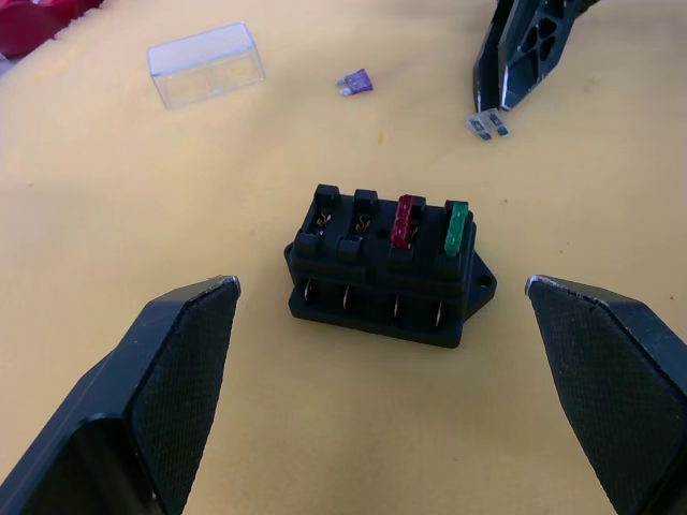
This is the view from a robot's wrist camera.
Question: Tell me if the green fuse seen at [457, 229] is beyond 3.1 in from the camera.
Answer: Yes.

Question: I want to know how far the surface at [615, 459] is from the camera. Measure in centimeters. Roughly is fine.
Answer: I'd say 7 cm.

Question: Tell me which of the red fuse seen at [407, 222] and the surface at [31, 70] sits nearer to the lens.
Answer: Looks like the red fuse seen at [407, 222].

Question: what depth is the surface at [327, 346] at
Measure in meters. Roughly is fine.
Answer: Around 0.15 m.

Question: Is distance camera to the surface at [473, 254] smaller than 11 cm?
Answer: No.

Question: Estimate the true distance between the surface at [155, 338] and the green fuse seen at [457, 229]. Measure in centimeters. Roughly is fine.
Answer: approx 10 cm

